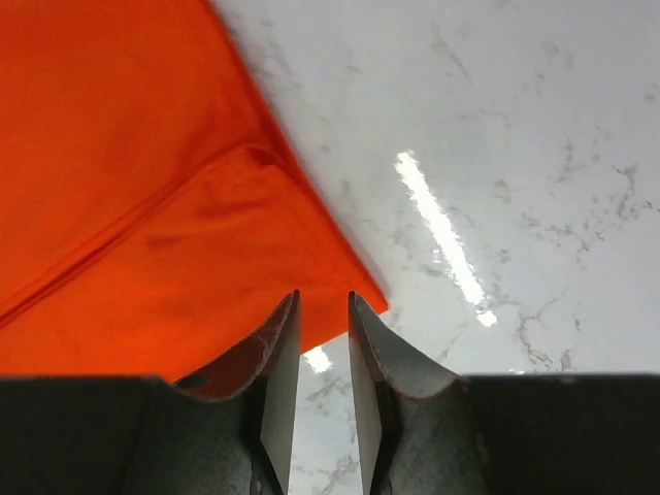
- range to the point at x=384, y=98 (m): 0.174
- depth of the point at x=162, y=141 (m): 0.181
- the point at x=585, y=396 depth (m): 0.033
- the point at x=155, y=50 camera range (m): 0.170
